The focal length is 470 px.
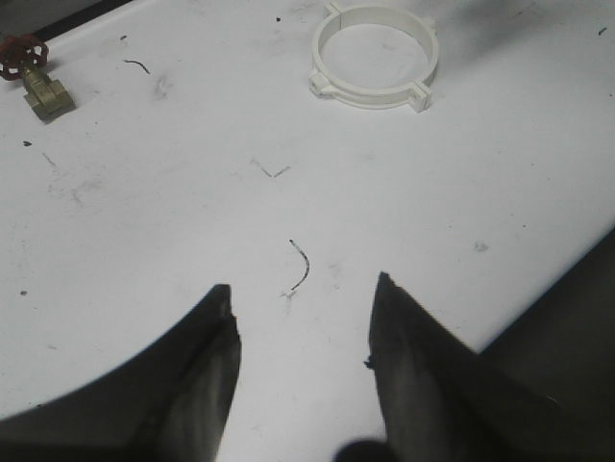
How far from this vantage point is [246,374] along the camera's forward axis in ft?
1.072

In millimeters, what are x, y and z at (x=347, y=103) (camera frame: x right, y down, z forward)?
(37, -99, 441)

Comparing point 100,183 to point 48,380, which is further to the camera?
point 100,183

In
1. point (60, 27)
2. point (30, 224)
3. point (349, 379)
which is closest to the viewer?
point (349, 379)

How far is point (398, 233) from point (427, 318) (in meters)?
0.280

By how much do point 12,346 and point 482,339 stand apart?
335 millimetres

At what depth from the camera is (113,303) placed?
0.354 m

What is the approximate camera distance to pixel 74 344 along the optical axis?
0.340 m

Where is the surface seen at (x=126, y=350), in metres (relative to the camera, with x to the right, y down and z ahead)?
(-0.129, 0.100, 0.337)

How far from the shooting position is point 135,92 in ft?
1.490

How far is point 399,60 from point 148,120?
0.815 ft

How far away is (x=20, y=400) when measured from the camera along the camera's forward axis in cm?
32.1

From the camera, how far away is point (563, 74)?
17.92 inches

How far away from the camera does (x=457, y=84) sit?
17.80 inches

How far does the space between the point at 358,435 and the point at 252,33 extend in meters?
0.386

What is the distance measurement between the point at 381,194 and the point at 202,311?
0.306 m

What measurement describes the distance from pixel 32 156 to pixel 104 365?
0.206 meters

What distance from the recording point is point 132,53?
0.479m

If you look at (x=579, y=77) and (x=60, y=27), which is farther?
(x=60, y=27)

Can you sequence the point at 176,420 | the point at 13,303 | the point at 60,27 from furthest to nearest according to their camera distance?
1. the point at 60,27
2. the point at 13,303
3. the point at 176,420

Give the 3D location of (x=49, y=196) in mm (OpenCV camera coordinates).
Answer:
(-218, -11, 400)

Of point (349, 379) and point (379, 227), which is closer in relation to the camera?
point (349, 379)

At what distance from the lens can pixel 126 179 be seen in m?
0.407
